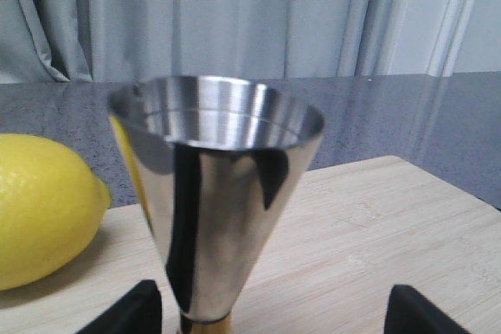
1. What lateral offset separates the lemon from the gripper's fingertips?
My estimate is 9.0 centimetres left.
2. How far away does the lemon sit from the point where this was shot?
About 17.6 centimetres from the camera.
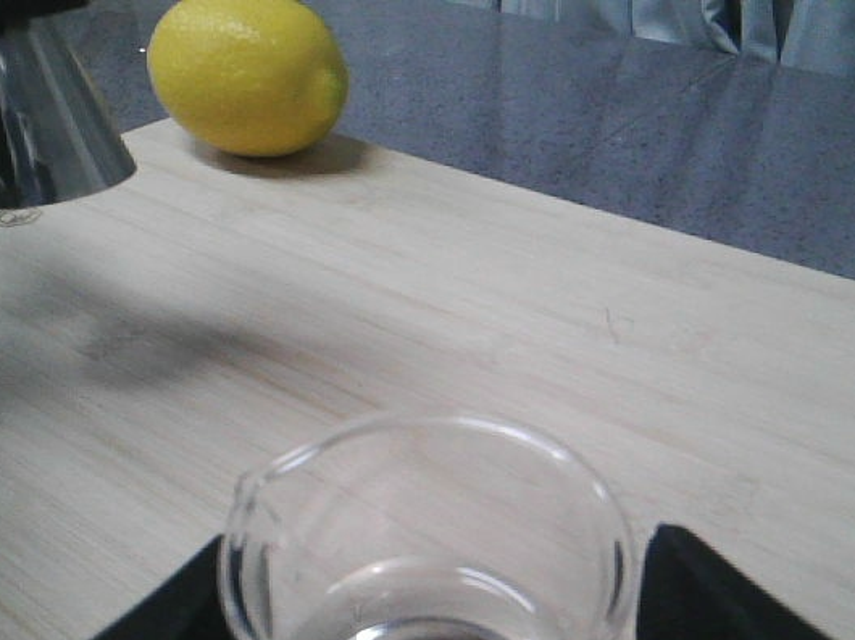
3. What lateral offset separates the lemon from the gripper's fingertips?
My estimate is 7.6 centimetres left.
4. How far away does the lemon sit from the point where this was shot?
About 29.8 centimetres from the camera.
